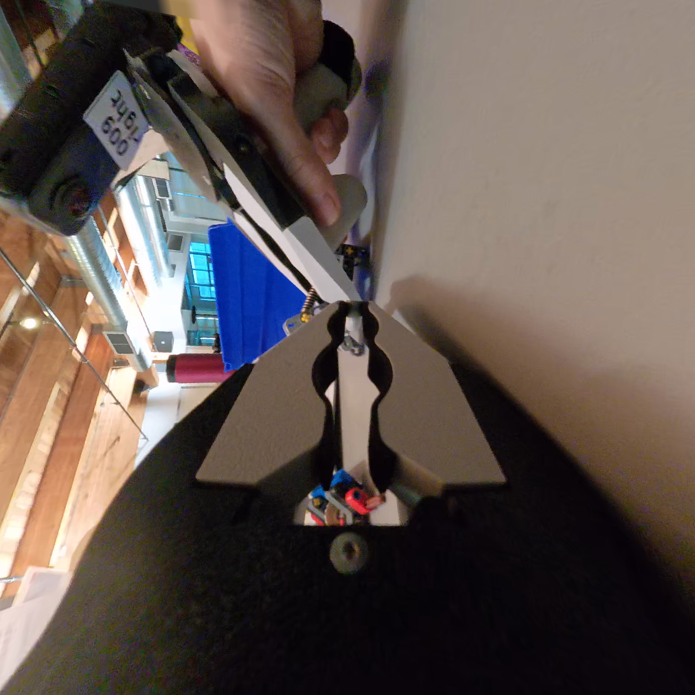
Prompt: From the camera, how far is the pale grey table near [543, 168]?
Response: Approximately 7.5 centimetres.

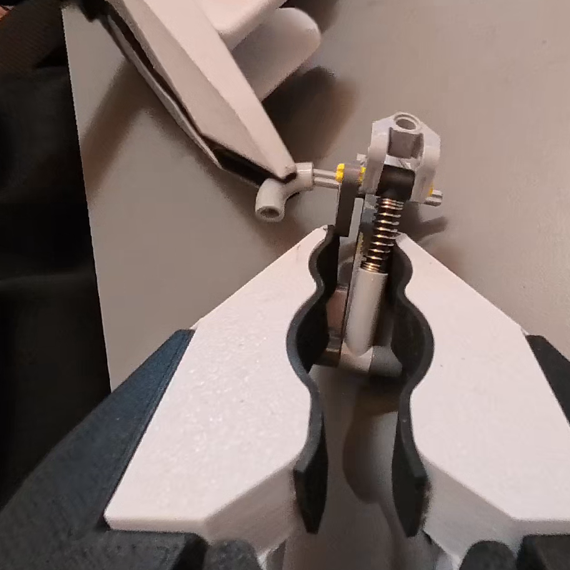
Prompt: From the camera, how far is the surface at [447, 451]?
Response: Approximately 6.9 centimetres.

